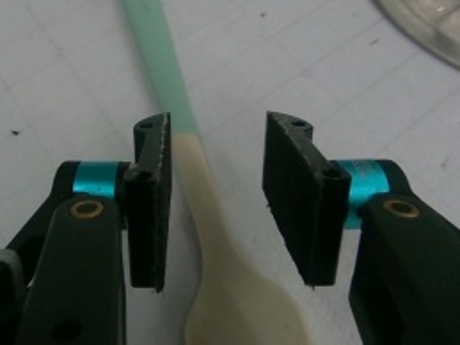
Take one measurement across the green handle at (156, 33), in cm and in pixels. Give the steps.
Actual span ~ 1.3 cm
Edges: (136, 40), (168, 29)
Apparent span = sqrt((168 - 136)**2 + (40 - 29)**2) = 34 px
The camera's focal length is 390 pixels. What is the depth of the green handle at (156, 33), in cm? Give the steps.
Depth = focal length * actual span / apparent span = 390 * 1.3 / 34 = 14.9 cm
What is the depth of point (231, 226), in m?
0.118
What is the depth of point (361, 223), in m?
0.067
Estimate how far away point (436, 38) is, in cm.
14.8
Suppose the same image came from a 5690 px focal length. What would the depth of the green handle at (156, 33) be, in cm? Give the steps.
Depth = focal length * actual span / apparent span = 5690 * 1.3 / 34 = 217.6 cm
